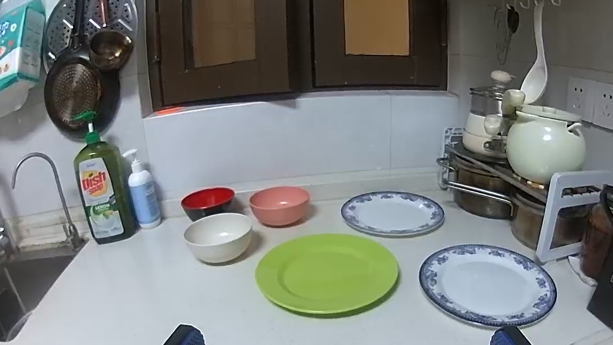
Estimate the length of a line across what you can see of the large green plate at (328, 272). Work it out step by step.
Physical size ≈ 20.8 cm
Opposite edges: (255, 274), (397, 274)
Apparent size = 397 − 255 = 142 px
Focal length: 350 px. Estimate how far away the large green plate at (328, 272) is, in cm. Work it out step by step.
Distance from the camera = focal length × physical size / apparent size = 350 × 20.8 / 142 = 51.3 cm
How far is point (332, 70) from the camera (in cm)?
74.9
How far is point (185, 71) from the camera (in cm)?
66.1
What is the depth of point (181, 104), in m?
0.69
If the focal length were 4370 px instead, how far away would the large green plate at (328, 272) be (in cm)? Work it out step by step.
Distance from the camera = focal length × physical size / apparent size = 4370 × 20.8 / 142 = 640.1 cm
